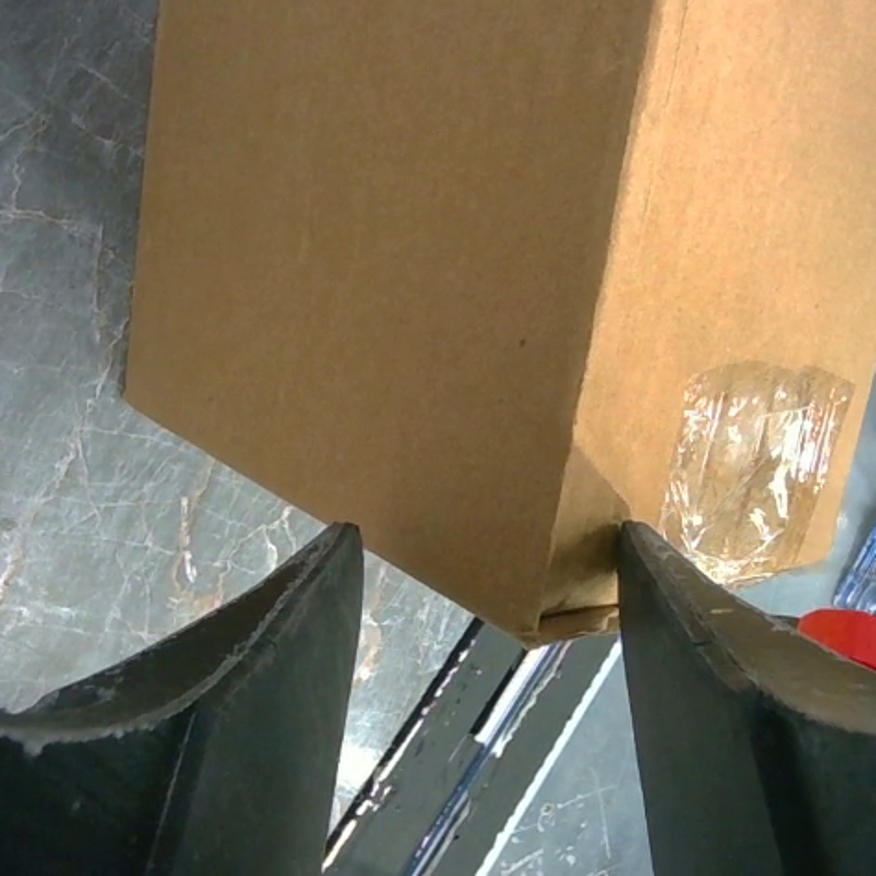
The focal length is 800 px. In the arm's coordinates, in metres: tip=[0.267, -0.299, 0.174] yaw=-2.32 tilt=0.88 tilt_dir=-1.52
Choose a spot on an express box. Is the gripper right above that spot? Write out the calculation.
Express box: at (438, 267)
Spot straight below the gripper: (484, 534)
Offset right in the image ≈ 0.000 m
Offset up in the image ≈ 0.048 m
Image right, in the arm's axes = (cos(yaw), sin(yaw)) = (cos(-2.32), sin(-2.32)) = (-0.681, -0.732)
Image up, in the arm's axes = (-sin(yaw), cos(yaw)) = (0.732, -0.681)
Move = offset right × image right + offset up × image up = 0.000 × (-0.681, -0.732) + 0.048 × (0.732, -0.681) = (0.035, -0.033) m
Goal = tip + move = (0.267, -0.299) + (0.035, -0.033) = (0.302, -0.332) m
Distance to move = √(0.035² + (-0.033)²) = 0.048 m
Lined up (within 0.02 m)? 0.048 ≥ 0.02, so no
